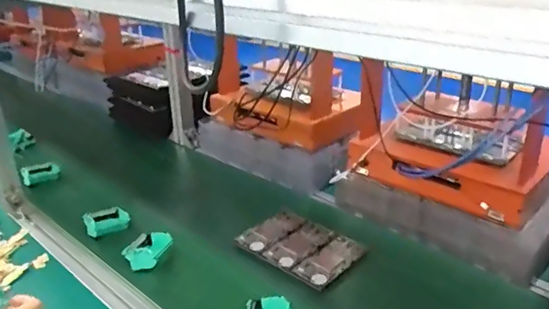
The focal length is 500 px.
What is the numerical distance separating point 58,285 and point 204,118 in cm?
55.7

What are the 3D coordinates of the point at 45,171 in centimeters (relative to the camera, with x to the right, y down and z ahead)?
(-53.7, 4.1, 117.6)

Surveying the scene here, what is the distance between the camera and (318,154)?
3.470ft

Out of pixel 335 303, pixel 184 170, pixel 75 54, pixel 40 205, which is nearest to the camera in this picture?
pixel 335 303

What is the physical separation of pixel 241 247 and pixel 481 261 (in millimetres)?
413

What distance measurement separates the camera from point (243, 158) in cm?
120.5

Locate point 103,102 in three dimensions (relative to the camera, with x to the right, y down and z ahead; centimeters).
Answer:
(-57.3, -17.6, 168.7)

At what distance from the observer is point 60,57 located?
1.714m

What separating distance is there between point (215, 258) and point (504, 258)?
486mm

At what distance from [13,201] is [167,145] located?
1.573 feet

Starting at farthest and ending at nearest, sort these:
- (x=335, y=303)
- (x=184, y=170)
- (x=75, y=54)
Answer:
(x=75, y=54), (x=184, y=170), (x=335, y=303)

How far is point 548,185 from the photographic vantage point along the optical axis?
894 millimetres

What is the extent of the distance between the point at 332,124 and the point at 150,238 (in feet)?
1.372

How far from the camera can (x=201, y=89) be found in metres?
1.265

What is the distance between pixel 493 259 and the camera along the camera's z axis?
2.689 feet

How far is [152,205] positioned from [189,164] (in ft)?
0.531

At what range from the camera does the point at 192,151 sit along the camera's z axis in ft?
4.599

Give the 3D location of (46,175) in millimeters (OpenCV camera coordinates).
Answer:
(-539, 50, 1184)

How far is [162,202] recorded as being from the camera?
146.1cm

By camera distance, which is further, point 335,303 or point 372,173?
point 372,173

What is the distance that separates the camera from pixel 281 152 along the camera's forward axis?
111.9cm

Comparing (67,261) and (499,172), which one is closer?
(499,172)
